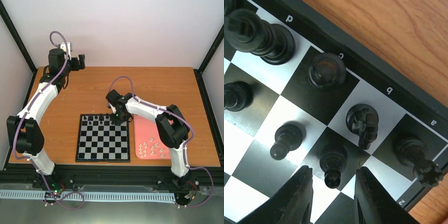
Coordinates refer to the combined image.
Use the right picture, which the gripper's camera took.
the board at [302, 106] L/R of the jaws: left
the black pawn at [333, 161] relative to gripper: left 0.0 in, up 0.2 in, forward 0.3 in
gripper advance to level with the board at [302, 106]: 0.8 in
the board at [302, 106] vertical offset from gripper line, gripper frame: up 1.2 in
